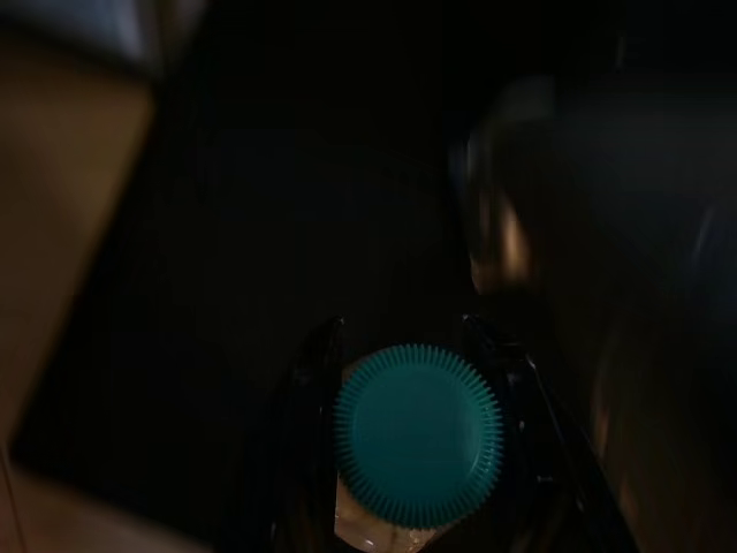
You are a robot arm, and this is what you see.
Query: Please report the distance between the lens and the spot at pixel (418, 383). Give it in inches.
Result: around 3.2 inches
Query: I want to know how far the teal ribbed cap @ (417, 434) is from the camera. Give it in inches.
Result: around 3.0 inches
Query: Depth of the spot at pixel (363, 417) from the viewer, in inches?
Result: around 3.1 inches
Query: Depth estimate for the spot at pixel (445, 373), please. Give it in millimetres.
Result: around 81 millimetres
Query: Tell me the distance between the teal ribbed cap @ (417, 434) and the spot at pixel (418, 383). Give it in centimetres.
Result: around 0.9 centimetres
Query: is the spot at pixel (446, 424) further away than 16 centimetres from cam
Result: no
